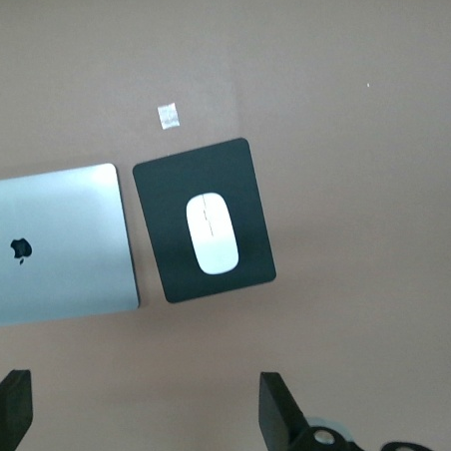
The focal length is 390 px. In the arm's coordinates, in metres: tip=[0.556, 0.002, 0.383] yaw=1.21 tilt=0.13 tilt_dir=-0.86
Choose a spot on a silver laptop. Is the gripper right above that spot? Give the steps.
Silver laptop: at (31, 247)
Going straight down, the gripper lands at: (179, 224)
Error right in the picture: about -0.212 m
Error up in the picture: about -0.030 m
Picture right, in the arm's axes = (cos(yaw), sin(yaw)) = (cos(1.21), sin(1.21)) = (0.353, 0.936)
Picture up, in the arm's axes = (-sin(yaw), cos(yaw)) = (-0.936, 0.353)
Move = error right * picture right + error up * picture up = -0.212 * (0.353, 0.936) + (-0.030) * (-0.936, 0.353) = (-0.047, -0.209) m
Target = tip + move = (0.556, 0.002) + (-0.047, -0.209) = (0.509, -0.207) m
Distance to move = sqrt((-0.047)^2 + (-0.209)^2) = 0.214 m
Lined up (within 0.02 m)? 0.214 >= 0.02, so no
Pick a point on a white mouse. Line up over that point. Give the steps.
White mouse: at (213, 237)
Going straight down, the gripper lands at: (179, 224)
Error right in the picture: about 0.046 m
Error up in the picture: about -0.020 m
Picture right, in the arm's axes = (cos(yaw), sin(yaw)) = (cos(1.21), sin(1.21)) = (0.353, 0.936)
Picture up, in the arm's axes = (-sin(yaw), cos(yaw)) = (-0.936, 0.353)
Move = error right * picture right + error up * picture up = 0.046 * (0.353, 0.936) + (-0.020) * (-0.936, 0.353) = (0.035, 0.036) m
Target = tip + move = (0.556, 0.002) + (0.035, 0.036) = (0.591, 0.038) m
Distance to move = sqrt(0.035^2 + 0.036^2) = 0.050 m
Already lined up (within 0.02 m)? 0.050 >= 0.02, so no
